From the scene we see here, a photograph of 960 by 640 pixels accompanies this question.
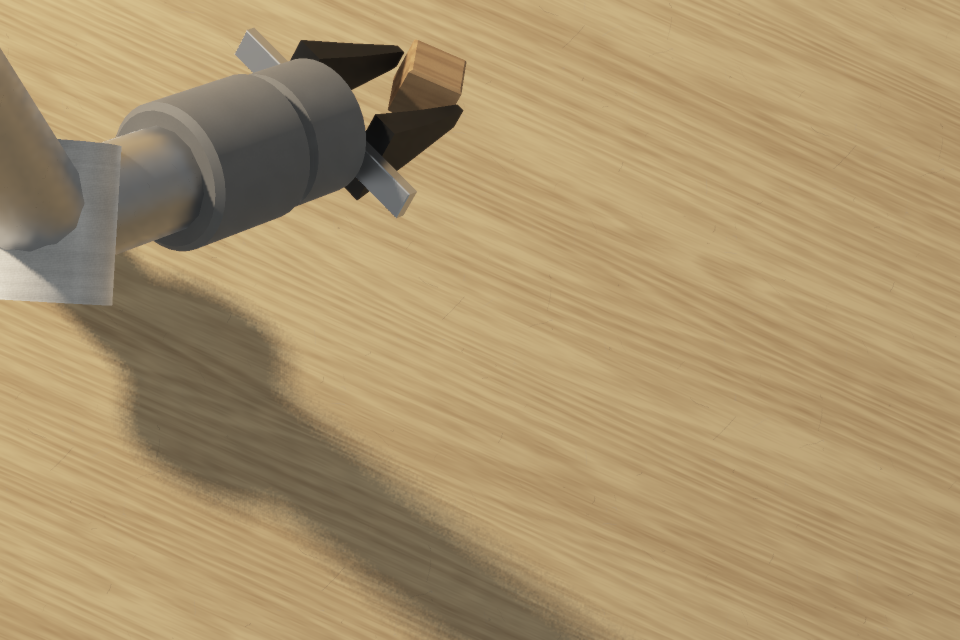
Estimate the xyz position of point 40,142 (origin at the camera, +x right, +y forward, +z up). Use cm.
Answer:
(-16.5, 117.2, 6.7)

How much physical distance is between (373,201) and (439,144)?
4.9cm

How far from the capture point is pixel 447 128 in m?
1.419

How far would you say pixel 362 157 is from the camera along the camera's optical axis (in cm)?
135.8

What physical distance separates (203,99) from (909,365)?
588 mm

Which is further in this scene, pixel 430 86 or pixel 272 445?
pixel 272 445

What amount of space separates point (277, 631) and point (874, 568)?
13.28 inches

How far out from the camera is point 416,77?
55.64 inches

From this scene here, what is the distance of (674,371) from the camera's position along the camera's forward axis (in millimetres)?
1754

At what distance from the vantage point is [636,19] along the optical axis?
1.754m

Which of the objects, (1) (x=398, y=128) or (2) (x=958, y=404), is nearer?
(1) (x=398, y=128)

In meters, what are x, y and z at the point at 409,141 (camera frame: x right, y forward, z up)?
(-0.031, 1.384, 0.079)

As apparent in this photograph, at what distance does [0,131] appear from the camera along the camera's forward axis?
3.740 ft

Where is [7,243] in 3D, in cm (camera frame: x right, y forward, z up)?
(-18.4, 121.7, 3.0)

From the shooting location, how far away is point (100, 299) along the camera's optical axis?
123.8 cm

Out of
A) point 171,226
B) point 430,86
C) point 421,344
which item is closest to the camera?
point 171,226

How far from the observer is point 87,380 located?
175.4 cm

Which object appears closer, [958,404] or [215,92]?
[215,92]

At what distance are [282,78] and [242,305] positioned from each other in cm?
43.0

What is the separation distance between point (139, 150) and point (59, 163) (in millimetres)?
81

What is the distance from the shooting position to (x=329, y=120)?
1.337 m

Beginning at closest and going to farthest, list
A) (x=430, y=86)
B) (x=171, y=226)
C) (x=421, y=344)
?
(x=171, y=226), (x=430, y=86), (x=421, y=344)

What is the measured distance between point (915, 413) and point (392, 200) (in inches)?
19.47
